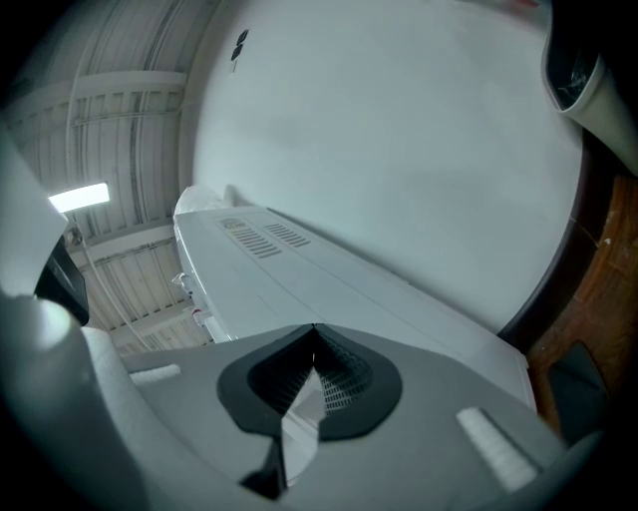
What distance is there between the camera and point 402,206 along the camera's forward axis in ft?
0.863

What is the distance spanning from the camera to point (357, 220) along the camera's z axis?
1.077 ft

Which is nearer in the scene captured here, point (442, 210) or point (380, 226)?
point (442, 210)

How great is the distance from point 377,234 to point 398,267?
85 millimetres

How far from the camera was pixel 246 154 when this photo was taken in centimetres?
53.1

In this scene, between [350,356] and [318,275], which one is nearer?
[350,356]

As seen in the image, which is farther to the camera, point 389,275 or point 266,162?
point 266,162

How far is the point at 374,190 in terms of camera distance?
289 mm

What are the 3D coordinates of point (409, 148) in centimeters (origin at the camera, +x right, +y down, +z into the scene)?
(17.6, -19.1, 22.6)

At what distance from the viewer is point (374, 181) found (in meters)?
0.284

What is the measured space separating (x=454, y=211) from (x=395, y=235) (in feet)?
0.392

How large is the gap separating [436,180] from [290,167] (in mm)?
369

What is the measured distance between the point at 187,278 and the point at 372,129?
489 millimetres

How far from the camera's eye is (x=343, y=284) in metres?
0.225

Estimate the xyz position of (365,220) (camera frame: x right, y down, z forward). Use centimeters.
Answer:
(10.8, -6.5, 31.7)

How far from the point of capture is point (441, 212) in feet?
0.728

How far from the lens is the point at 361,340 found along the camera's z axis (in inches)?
3.11
